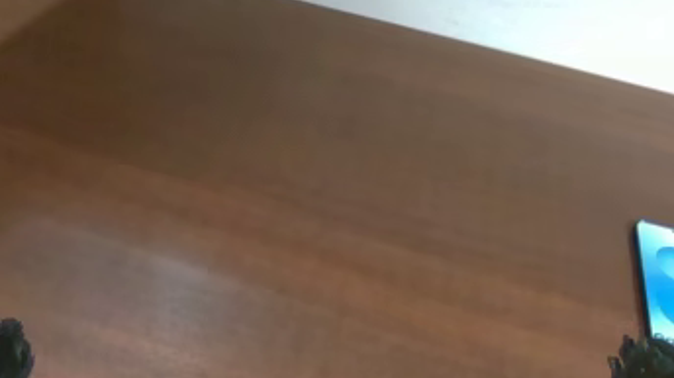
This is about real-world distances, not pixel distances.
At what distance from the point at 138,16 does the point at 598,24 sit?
1.984 feet

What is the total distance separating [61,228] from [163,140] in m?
0.143

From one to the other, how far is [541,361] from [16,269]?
1.377 feet

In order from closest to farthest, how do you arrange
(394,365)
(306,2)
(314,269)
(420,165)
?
(394,365) → (314,269) → (420,165) → (306,2)

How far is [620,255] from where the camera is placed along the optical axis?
0.608m

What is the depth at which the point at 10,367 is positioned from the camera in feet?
0.323

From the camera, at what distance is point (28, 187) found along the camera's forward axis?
1.876 ft

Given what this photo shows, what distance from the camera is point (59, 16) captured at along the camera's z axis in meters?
0.793

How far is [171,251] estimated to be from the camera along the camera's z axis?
0.539 m

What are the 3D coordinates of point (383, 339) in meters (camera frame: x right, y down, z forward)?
(0.036, 0.116, 0.504)

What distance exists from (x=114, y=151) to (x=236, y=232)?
0.158 m

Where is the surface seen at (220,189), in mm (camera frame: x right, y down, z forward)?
(-110, -1, 603)

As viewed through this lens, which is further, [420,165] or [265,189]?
[420,165]

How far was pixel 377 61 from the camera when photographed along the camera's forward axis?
0.813 meters

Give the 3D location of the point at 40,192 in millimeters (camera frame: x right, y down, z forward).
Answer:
(-265, 3, 568)

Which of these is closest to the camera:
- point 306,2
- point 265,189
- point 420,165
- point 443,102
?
point 265,189

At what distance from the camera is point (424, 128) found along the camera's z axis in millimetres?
720

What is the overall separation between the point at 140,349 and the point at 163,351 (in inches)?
0.67

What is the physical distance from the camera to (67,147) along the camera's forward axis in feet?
2.022

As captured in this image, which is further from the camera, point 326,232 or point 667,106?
point 667,106

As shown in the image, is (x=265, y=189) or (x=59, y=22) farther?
(x=59, y=22)

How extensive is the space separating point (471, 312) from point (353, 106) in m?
0.293

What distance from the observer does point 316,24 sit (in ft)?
2.831
